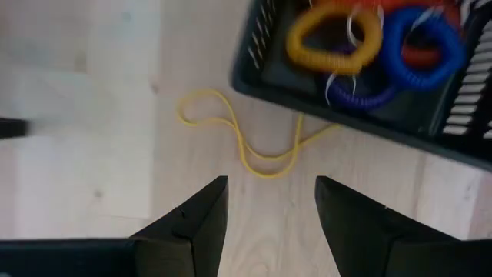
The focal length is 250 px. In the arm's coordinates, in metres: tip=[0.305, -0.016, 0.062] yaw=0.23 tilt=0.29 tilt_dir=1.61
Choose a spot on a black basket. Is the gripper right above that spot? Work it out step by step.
Black basket: at (407, 121)
Spot straight below the gripper: (257, 162)
Error right in the image ≈ 0.105 m
Error up in the image ≈ 0.028 m
Image right, in the arm's axes = (cos(yaw), sin(yaw)) = (cos(0.23), sin(0.23)) = (0.974, 0.228)
Image up, in the arm's axes = (-sin(yaw), cos(yaw)) = (-0.228, 0.974)
Move = error right × image right + error up × image up = 0.105 × (0.974, 0.228) + 0.028 × (-0.228, 0.974) = (0.096, 0.051) m
Goal = tip + move = (0.305, -0.016) + (0.096, 0.051) = (0.401, 0.035) m
Length of the move = √(0.096² + 0.051²) = 0.109 m
Lined up (within 0.02 m)? 0.109 ≥ 0.02, so no
